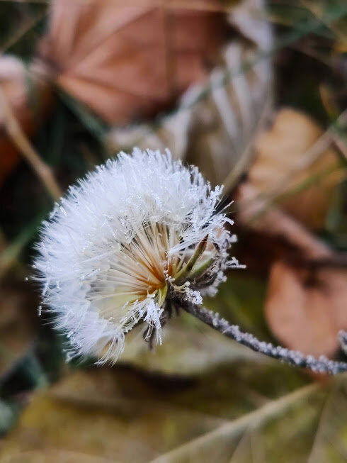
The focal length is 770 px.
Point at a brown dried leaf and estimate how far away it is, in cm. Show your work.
Position in the image: (296, 166)
Edge pixels: (279, 111), (314, 227)
Size in the image = √((314 - 279)² + (227 - 111)²) = 121 px
True size ≈ 3.2 cm
Distance = focal length × true size / size in the image = 770 × 3.2 / 121 = 20.4 cm
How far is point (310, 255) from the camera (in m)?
0.199
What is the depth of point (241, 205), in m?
0.200
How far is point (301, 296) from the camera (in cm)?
19.4
